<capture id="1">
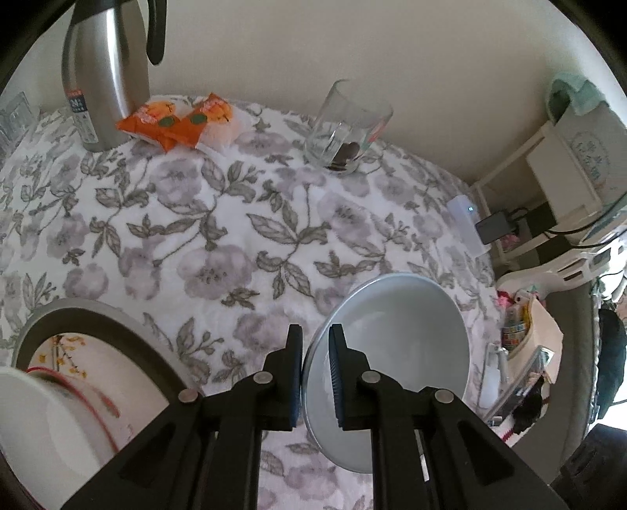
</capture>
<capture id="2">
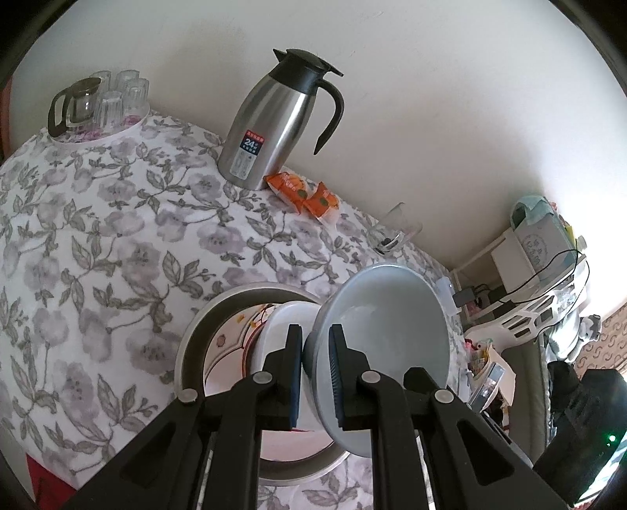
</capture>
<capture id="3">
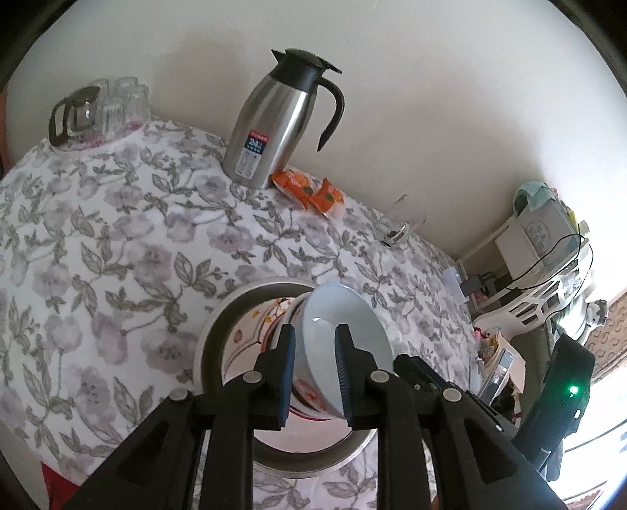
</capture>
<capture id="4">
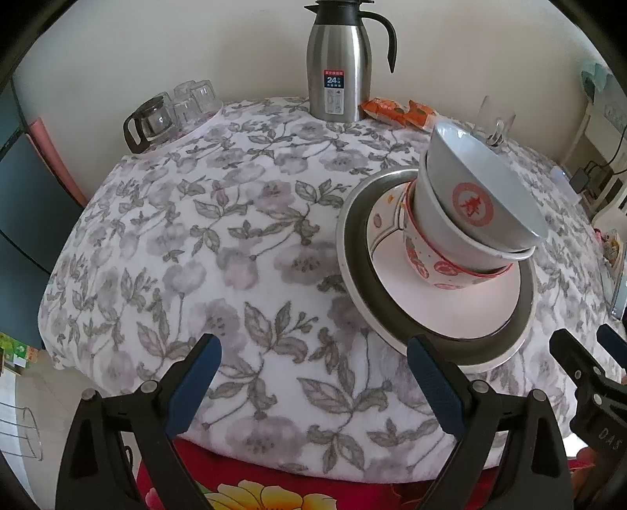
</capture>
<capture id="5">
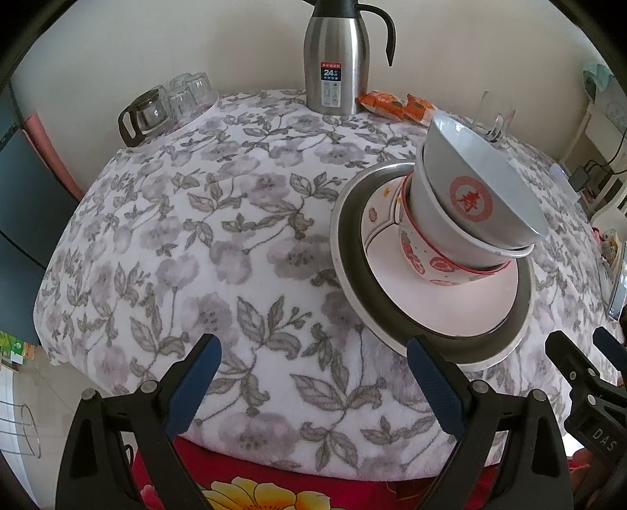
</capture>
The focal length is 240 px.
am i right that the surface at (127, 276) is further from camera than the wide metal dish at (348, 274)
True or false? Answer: true
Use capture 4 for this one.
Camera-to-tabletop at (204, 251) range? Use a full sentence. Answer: From where the picture was taken, the tabletop at (204, 251) is about 28.6 cm away.
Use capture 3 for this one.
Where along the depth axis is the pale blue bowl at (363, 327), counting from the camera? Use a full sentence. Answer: The camera is separated from the pale blue bowl at (363, 327) by 22.1 cm.
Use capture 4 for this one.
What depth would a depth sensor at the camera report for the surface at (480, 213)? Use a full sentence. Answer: The estimated depth of the surface at (480, 213) from the camera is 10.7 cm.
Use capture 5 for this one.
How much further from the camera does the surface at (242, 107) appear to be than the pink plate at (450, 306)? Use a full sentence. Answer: The range offset of the surface at (242, 107) beyond the pink plate at (450, 306) is 27.1 cm.
